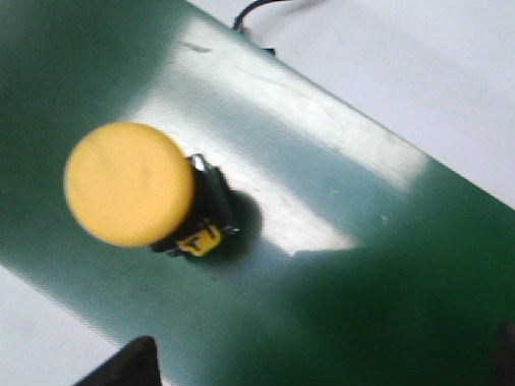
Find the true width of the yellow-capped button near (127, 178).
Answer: About 3.7cm.
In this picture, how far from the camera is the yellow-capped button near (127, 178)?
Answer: About 14.3cm.
